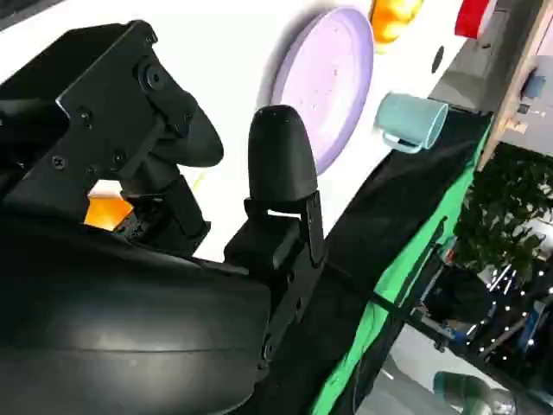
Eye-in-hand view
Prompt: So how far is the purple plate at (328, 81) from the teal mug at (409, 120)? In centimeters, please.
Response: about 21.0 centimeters

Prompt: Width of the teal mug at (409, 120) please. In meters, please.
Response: about 0.116 meters

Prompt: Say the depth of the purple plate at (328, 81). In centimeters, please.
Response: about 40.0 centimeters

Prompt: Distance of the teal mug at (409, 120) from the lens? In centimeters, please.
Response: about 54.3 centimeters

